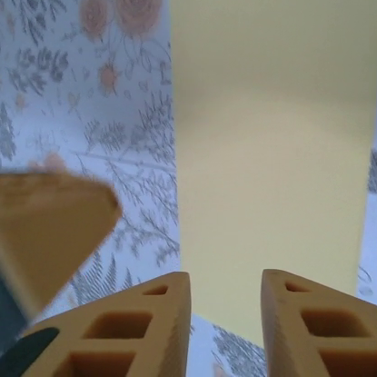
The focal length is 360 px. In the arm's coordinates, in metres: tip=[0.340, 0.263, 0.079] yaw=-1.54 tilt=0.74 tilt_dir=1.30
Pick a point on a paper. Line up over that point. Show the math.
Paper: pixel (273, 106)
Going straight down, the gripper lands at: (334, 212)
Gap right in the image ≈ -0.028 m
Gap up in the image ≈ 0.041 m
Image right, in the arm's axes = (cos(yaw), sin(yaw)) = (cos(-1.54), sin(-1.54)) = (0.031, -1.000)
Image up, in the arm's axes = (-sin(yaw), cos(yaw)) = (1.000, 0.031)
Move = gap right × image right + gap up × image up = -0.028 × (0.031, -1.000) + 0.041 × (1.000, 0.031) = (0.040, 0.029) m
New position = tip + move = (0.340, 0.263) + (0.040, 0.029) = (0.380, 0.292) m
Length of the move = √(0.040² + 0.029²) = 0.049 m
Lined up before moving (within 0.02 m)? 0.049 ≥ 0.02, so no
